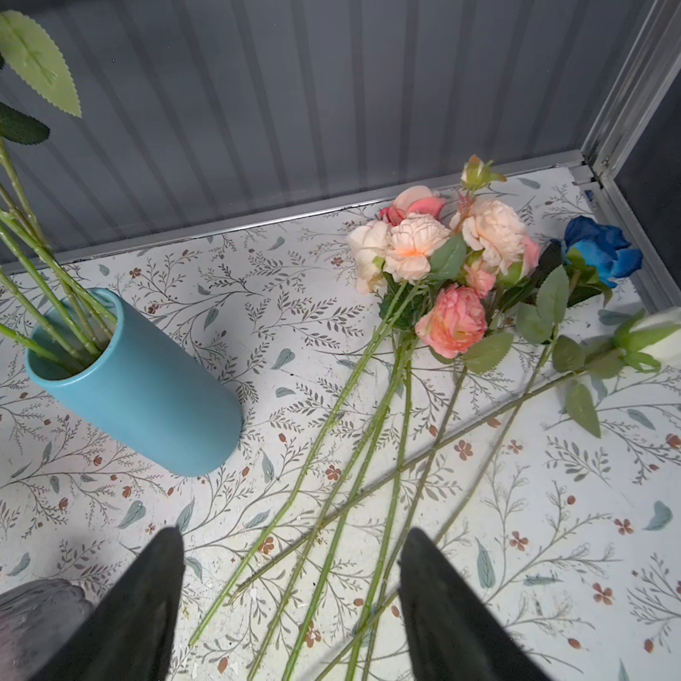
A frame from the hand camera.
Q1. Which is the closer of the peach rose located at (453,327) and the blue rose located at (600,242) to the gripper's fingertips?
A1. The peach rose.

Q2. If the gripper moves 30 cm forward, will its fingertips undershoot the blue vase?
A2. No.

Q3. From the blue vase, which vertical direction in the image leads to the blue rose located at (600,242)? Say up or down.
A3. Up.

